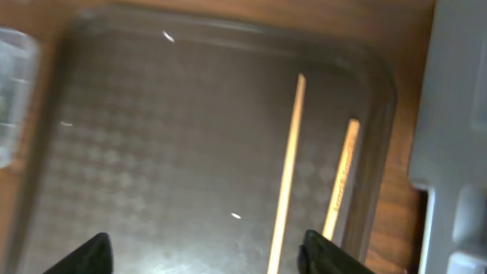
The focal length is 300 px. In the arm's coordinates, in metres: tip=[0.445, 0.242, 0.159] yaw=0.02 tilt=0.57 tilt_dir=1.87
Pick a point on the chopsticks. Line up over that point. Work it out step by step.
Chopsticks: pixel (287, 178)
Spot straight below the gripper: (235, 211)
Error right in the image ≈ 0.043 m
Error up in the image ≈ 0.027 m
Image right, in the arm's axes = (cos(yaw), sin(yaw)) = (cos(0.02), sin(0.02)) = (1.000, 0.020)
Image up, in the arm's axes = (-sin(yaw), cos(yaw)) = (-0.020, 1.000)
Move = error right · image right + error up · image up = 0.043 · (1.000, 0.020) + 0.027 · (-0.020, 1.000) = (0.042, 0.028) m
Goal = tip + move = (0.445, 0.242) + (0.042, 0.028) = (0.487, 0.270) m
Length of the move = √(0.042² + 0.028²) = 0.050 m
Already lined up (within 0.02 m)? 0.050 ≥ 0.02, so no
